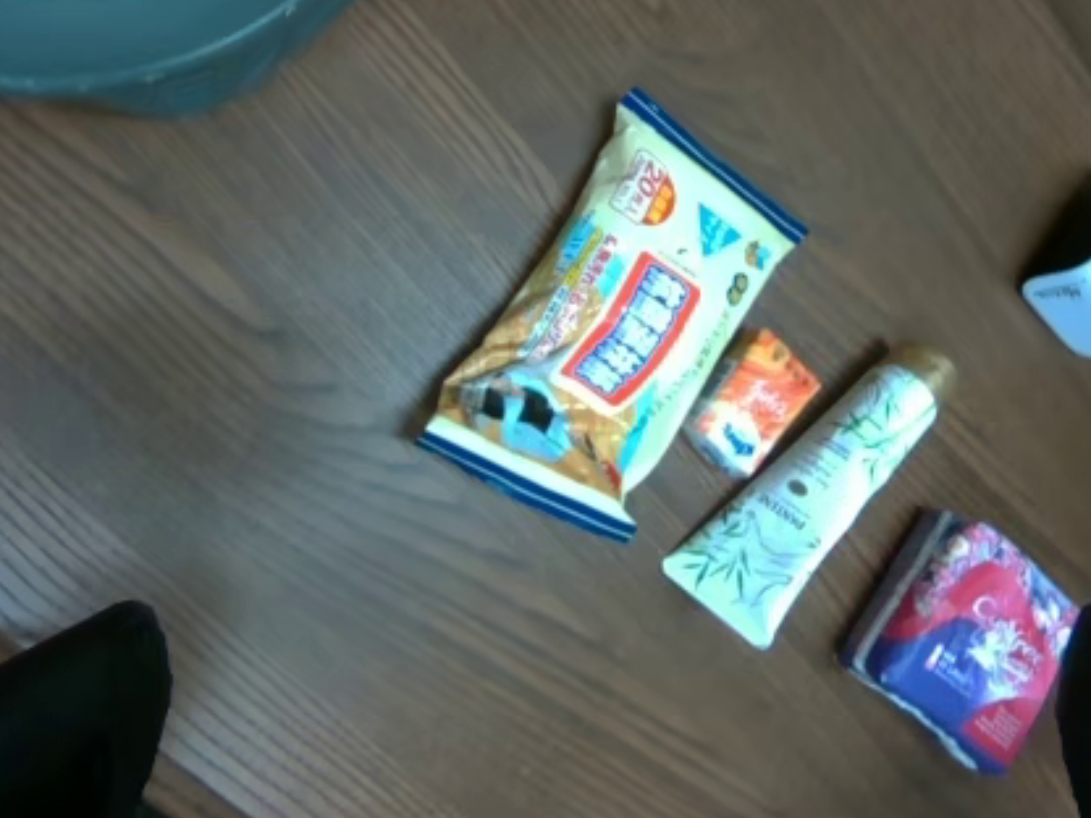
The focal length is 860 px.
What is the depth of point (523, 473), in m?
0.437
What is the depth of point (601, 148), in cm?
48.4
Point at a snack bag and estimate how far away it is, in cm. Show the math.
Position in the image: (570, 397)
Opposite edges: (517, 496), (712, 154)
Apparent span = √((712 - 517)² + (496 - 154)²) = 394 px
Actual span ≈ 21.7 cm
Distance = focal length × actual span / apparent span = 860 × 21.7 / 394 = 47.4 cm
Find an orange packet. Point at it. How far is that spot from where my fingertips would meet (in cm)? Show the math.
Where the fingertips would meet: pixel (590, 652), depth ≈ 9.5 cm
Orange packet: pixel (761, 391), depth ≈ 49.7 cm
Forward = object depth - fingertip depth = 49.7 - 9.5 = 40.2 cm
Right of the fingertips ≈ 9.5 cm
Down from the fingertips ≈ -1.0 cm
Total distance = √(forward² + right² + down²) = √(40.2² + 9.5² + (-1.0)²) = 41.3 cm
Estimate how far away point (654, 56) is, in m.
0.495
